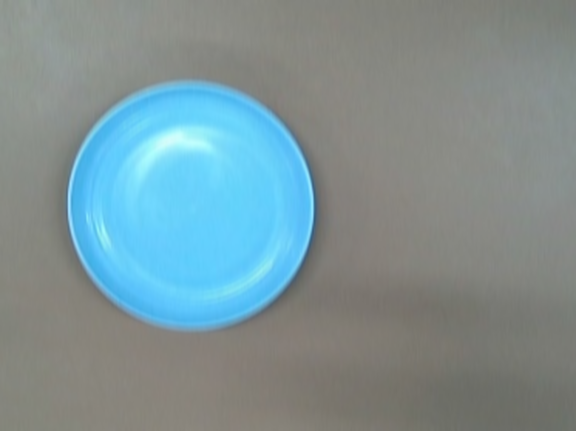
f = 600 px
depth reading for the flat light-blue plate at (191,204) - 19.6 inches
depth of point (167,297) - 19.7 inches
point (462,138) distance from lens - 20.2 inches
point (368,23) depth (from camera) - 19.6 inches
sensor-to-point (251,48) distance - 19.5 inches
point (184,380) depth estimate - 20.4 inches
